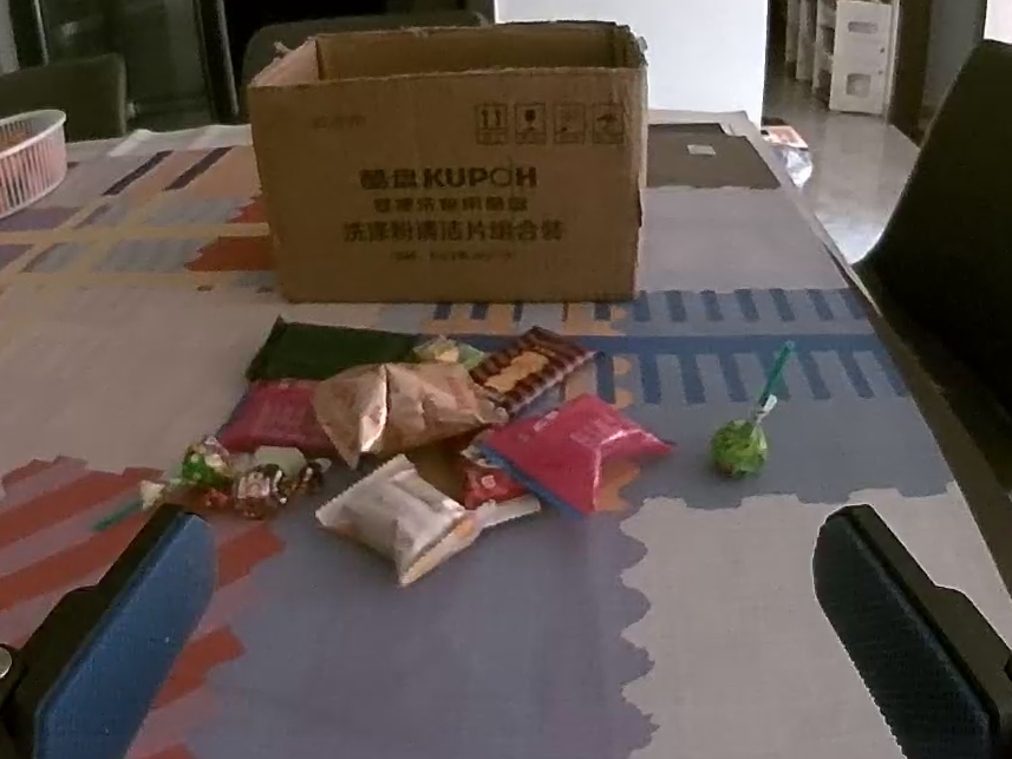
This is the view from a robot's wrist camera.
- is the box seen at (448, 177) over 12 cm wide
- Yep.
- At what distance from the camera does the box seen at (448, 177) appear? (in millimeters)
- Around 414 mm.
